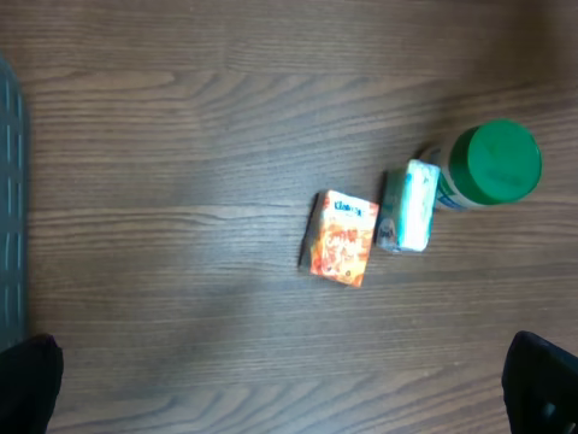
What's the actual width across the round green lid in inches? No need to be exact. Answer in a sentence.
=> The true width of the round green lid is 3 inches.
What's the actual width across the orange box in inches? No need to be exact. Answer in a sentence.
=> The true width of the orange box is 2 inches.
